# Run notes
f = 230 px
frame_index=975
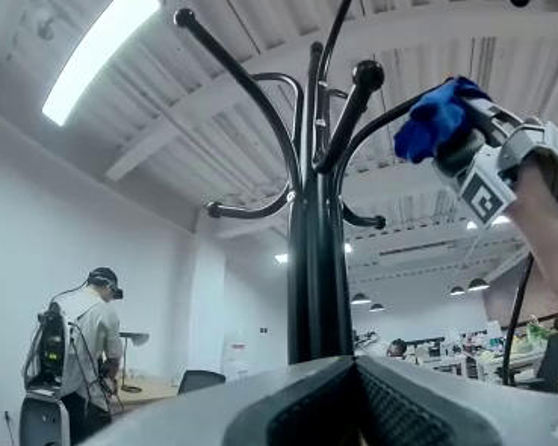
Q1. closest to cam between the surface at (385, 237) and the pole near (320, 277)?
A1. The pole near (320, 277)

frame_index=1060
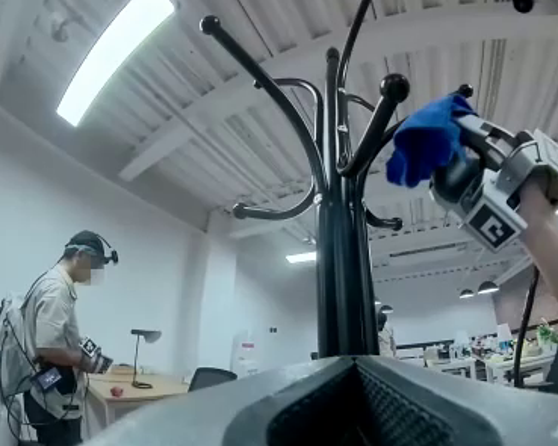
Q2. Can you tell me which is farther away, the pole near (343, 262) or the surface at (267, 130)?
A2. The surface at (267, 130)

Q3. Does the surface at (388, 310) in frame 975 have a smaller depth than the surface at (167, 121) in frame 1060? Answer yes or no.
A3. No

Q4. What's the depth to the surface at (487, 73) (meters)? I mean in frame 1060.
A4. 1.19 m

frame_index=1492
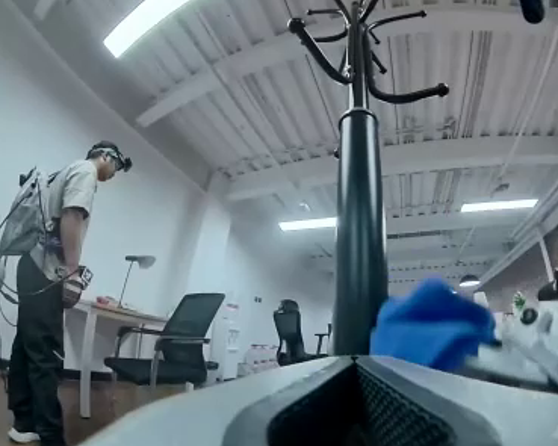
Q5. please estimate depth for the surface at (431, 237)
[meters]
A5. 3.94 m

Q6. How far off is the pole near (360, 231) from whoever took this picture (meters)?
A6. 0.19 m

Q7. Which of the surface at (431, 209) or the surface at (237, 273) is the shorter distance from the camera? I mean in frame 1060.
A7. The surface at (431, 209)

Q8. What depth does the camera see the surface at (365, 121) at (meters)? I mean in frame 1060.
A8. 1.96 m

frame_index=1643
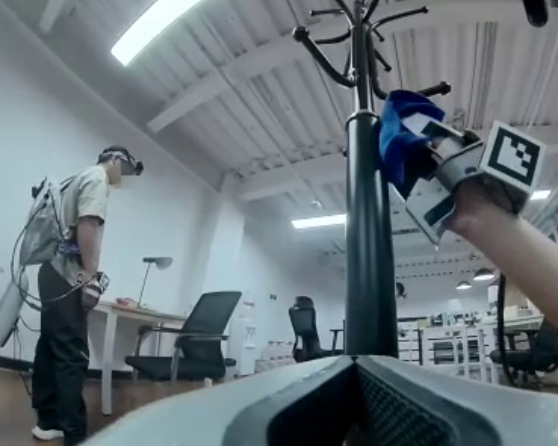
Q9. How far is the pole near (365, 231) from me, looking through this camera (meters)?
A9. 0.21 m

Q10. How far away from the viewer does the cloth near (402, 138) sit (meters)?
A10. 0.22 m

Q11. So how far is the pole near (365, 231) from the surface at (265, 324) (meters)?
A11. 4.37 m

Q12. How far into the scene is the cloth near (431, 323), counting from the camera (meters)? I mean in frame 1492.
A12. 0.10 m

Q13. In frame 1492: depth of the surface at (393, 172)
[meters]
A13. 2.62 m

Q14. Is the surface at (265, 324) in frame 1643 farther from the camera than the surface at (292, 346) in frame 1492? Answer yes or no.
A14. Yes

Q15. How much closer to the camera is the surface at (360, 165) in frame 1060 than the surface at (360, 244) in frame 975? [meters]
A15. 3.96 m

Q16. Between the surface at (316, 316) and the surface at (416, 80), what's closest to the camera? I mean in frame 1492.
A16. The surface at (416, 80)

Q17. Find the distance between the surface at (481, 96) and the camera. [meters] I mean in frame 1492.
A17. 1.68 m

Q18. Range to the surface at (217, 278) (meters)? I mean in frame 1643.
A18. 3.21 m

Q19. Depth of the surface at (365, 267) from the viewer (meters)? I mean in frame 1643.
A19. 0.19 m

